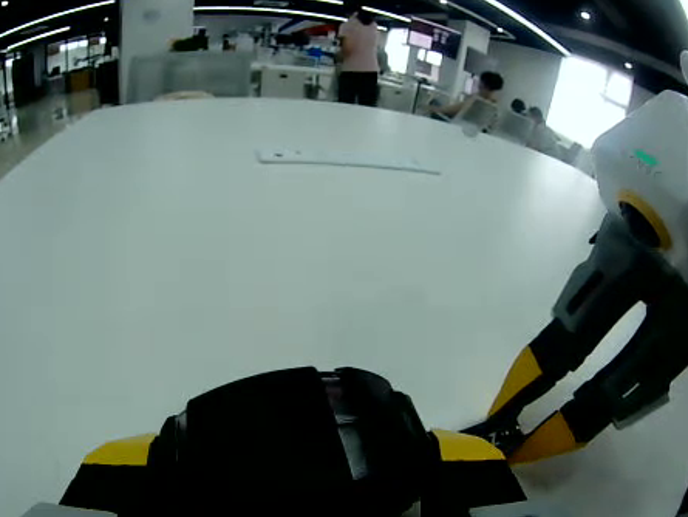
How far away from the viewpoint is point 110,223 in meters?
0.253

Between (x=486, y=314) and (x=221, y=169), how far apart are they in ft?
1.120

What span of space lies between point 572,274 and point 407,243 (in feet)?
0.584

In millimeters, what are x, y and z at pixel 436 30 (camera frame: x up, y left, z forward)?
(2595, -1123, 2987)

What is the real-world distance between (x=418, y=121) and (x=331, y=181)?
736mm

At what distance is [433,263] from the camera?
0.960ft

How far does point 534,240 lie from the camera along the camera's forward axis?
0.399 m

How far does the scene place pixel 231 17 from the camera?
456.6 cm

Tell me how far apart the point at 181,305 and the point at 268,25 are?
6.345 metres

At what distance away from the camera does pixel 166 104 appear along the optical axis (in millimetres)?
735

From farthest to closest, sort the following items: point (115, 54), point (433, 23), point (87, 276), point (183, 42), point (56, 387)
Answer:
1. point (115, 54)
2. point (433, 23)
3. point (183, 42)
4. point (87, 276)
5. point (56, 387)

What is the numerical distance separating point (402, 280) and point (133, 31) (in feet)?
19.334

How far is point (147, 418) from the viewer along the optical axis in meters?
0.128

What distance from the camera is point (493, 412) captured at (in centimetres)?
16.0

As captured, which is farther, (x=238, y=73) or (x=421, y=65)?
(x=421, y=65)

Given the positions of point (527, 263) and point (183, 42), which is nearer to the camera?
point (527, 263)

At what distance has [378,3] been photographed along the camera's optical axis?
4885 mm

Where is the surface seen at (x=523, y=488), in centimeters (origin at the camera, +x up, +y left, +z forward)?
(-12.4, -10.5, 13.0)

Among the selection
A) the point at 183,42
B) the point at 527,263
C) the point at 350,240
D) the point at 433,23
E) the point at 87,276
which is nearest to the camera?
the point at 87,276

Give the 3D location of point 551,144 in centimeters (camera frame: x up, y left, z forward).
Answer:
(145.1, -264.6, 338.3)

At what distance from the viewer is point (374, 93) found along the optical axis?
9.166 feet

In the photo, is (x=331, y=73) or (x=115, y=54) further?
(x=115, y=54)

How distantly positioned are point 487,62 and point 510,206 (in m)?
4.871
